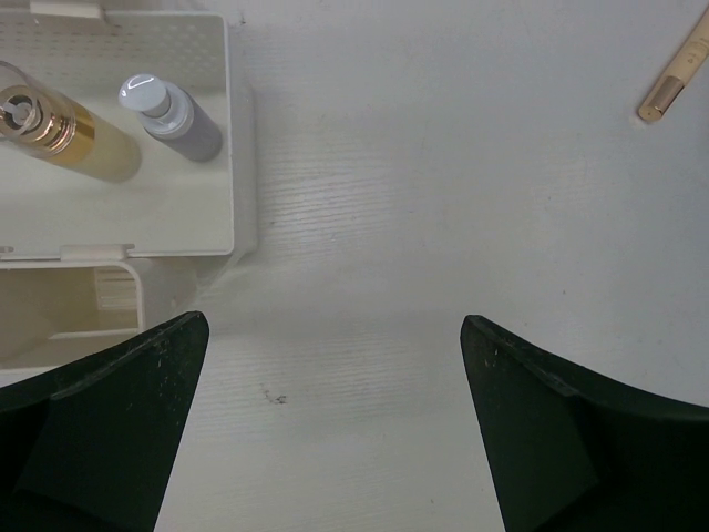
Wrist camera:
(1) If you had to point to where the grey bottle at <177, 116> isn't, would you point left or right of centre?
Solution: right
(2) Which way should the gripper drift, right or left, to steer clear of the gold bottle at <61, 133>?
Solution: right
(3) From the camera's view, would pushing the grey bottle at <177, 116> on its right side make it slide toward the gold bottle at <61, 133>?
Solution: yes
